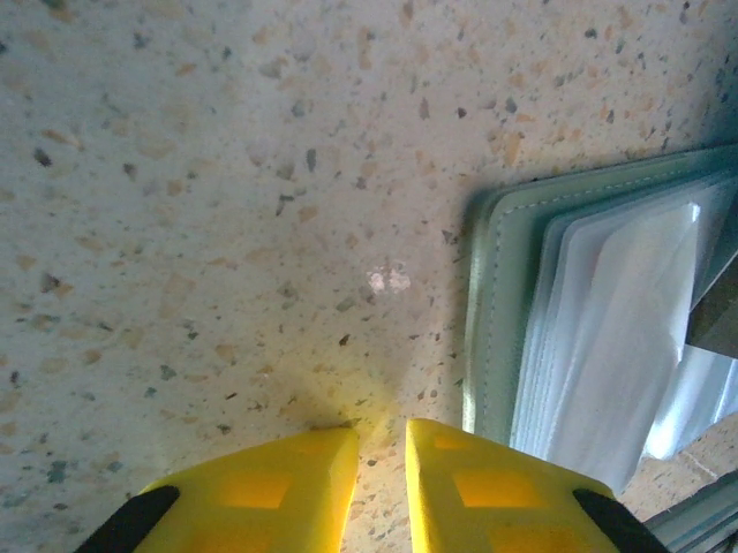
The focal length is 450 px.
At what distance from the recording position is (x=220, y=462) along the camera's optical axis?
0.229 feet

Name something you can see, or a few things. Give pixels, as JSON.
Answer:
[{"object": "shiny clear pockets", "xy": [611, 334]}]

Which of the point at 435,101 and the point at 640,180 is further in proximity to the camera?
the point at 640,180

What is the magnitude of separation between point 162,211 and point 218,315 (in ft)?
0.057

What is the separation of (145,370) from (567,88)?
8.3 cm

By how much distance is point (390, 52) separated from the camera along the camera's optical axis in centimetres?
6.2

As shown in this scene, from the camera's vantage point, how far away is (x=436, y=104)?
0.223 feet

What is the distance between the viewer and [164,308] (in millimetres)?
62

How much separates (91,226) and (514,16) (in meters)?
0.067

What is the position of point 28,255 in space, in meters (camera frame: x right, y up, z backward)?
(-0.040, 0.002, -0.052)

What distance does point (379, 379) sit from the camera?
0.284 ft

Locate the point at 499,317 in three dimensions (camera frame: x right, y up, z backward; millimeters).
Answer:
(26, -8, -90)

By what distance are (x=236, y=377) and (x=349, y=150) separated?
0.130ft

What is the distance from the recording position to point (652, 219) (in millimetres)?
93

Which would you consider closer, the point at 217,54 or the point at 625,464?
the point at 217,54

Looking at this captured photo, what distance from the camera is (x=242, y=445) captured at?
0.256 feet

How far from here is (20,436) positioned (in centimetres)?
6.0

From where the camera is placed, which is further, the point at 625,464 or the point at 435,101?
the point at 625,464
